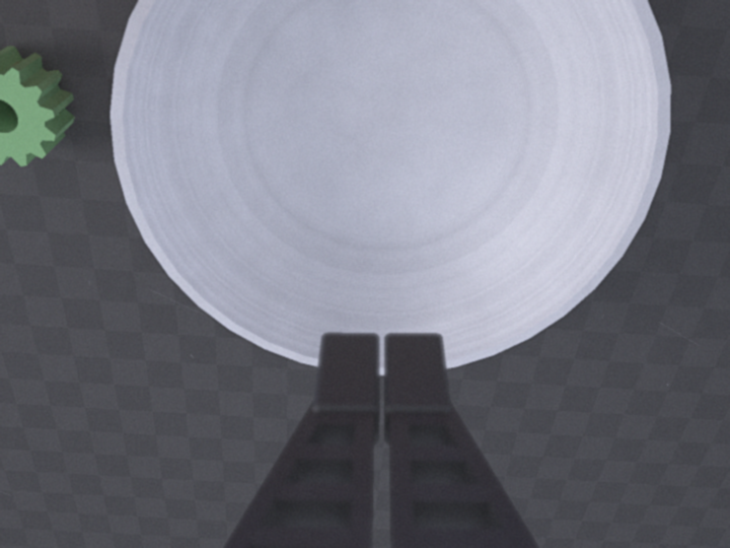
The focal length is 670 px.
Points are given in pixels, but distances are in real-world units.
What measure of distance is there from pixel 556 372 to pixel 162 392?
154mm

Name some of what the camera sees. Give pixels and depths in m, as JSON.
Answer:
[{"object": "bowl", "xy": [389, 160], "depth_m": 0.207}, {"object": "gear", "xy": [30, 107], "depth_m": 0.188}]

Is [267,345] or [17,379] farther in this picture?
[17,379]

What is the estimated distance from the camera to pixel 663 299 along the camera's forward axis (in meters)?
0.240

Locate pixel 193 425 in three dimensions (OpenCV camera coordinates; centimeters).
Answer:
(-7.1, 6.2, 27.7)

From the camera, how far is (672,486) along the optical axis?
0.969 ft

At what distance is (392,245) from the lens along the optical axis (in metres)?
0.223

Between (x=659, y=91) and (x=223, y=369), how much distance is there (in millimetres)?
178

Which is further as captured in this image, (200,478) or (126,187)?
(200,478)

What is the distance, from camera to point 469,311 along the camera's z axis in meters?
0.217

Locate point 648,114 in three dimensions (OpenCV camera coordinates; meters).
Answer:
(0.072, -0.040, 0.171)

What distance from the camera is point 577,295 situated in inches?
7.77

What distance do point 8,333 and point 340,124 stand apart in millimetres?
150

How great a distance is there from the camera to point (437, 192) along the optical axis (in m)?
0.213

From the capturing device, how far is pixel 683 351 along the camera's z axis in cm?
25.3

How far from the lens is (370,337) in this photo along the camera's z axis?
10.9cm

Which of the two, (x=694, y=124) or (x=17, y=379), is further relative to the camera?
(x=17, y=379)

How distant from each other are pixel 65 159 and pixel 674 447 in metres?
0.258
